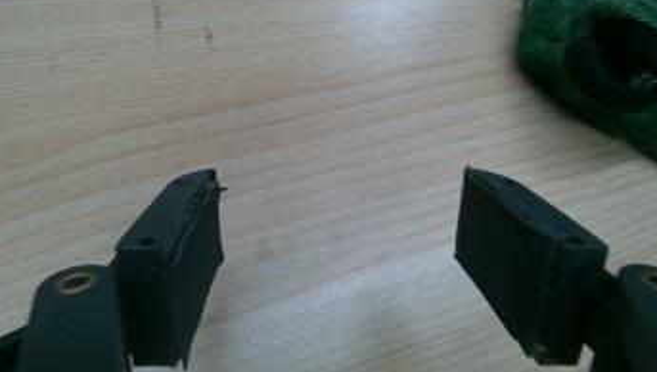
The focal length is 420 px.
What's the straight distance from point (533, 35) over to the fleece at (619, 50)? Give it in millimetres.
roughly 34 mm
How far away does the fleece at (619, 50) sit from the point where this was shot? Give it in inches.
I'd estimate 6.4 in.
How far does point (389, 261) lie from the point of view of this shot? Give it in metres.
I'd say 0.136 m.
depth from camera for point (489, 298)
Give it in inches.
3.6 in or so.
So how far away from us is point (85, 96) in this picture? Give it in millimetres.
Roughly 147 mm.
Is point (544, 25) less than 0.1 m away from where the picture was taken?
no
